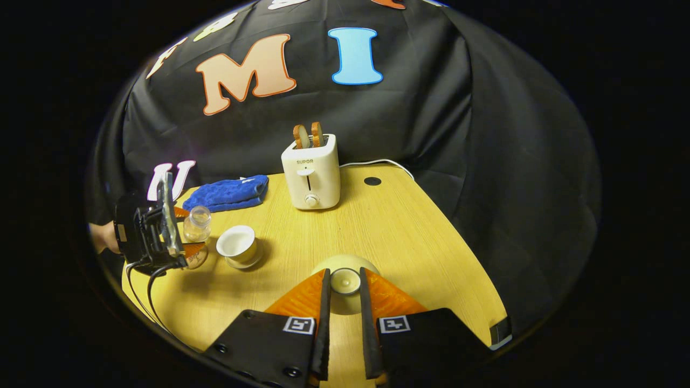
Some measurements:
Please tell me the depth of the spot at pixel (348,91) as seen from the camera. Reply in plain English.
Looks like 47.9 cm.

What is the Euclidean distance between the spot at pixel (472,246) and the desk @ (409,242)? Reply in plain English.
Best guess: 53.2 cm.

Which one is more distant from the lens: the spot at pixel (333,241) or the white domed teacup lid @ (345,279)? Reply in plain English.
The spot at pixel (333,241) is the more distant one.

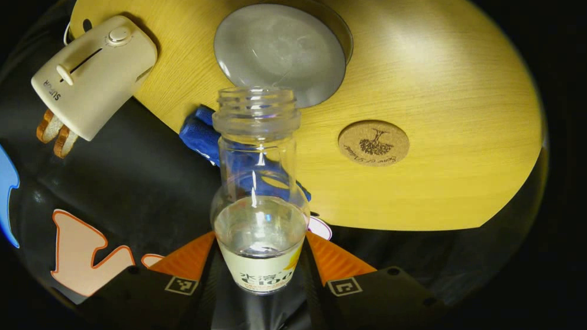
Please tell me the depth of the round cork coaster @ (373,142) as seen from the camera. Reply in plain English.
Looks like 21.6 cm.

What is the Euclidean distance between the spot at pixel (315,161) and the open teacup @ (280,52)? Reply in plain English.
Best guess: 22.8 cm.

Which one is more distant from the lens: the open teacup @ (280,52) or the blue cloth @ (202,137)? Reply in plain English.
The blue cloth is the more distant one.

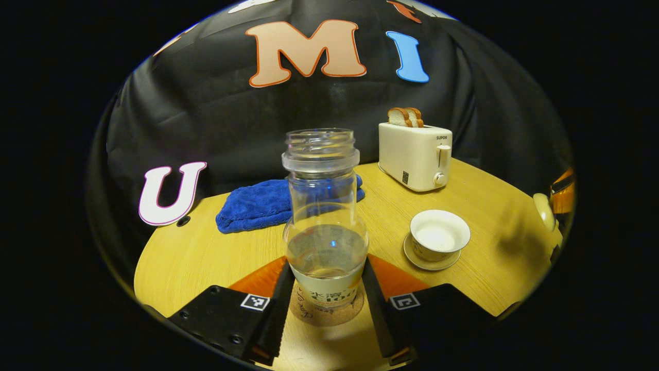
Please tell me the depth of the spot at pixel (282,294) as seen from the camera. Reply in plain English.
Looks like 8.1 cm.

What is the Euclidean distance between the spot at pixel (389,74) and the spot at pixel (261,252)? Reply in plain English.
Best guess: 61.3 cm.

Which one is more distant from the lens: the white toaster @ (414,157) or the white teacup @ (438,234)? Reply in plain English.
The white toaster is the more distant one.

